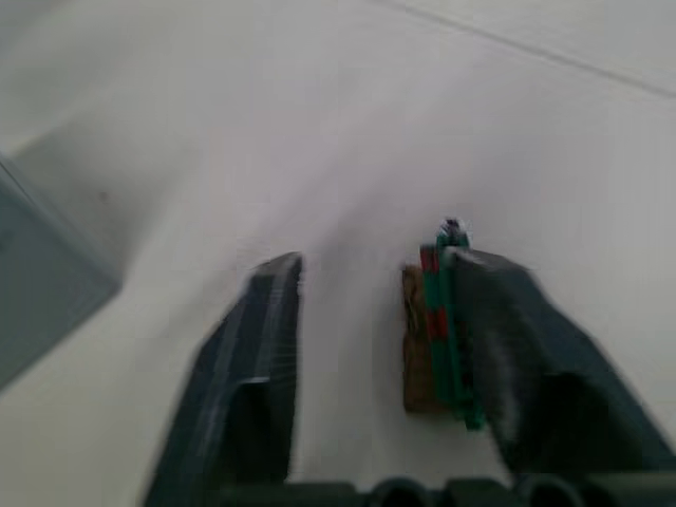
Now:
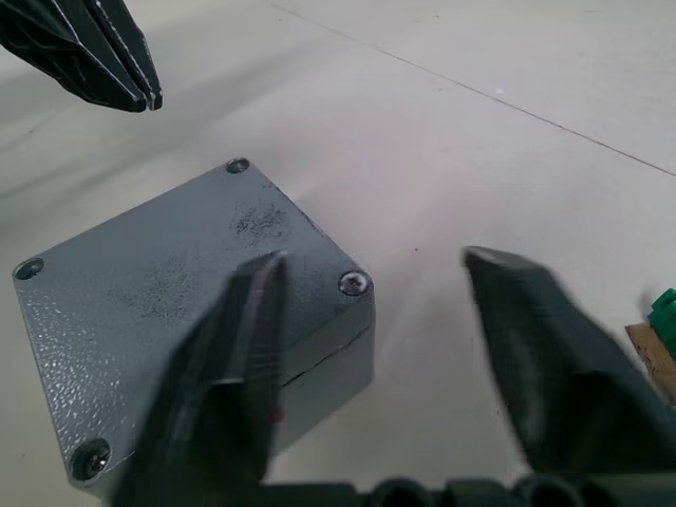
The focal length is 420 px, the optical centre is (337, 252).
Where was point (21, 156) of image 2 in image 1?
out of view
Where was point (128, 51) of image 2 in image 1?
out of view
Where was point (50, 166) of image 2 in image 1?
out of view
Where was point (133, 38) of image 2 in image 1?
out of view
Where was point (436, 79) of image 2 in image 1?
out of view
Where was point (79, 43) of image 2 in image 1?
out of view
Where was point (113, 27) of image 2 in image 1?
out of view
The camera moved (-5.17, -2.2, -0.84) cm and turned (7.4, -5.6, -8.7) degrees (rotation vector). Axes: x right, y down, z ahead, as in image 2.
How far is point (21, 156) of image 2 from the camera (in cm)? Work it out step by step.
Match in image 1: out of view, so can't triangulate
Depth: about 25.9 cm
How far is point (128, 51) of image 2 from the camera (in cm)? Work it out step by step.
Match in image 1: out of view, so can't triangulate
Depth: about 10.8 cm
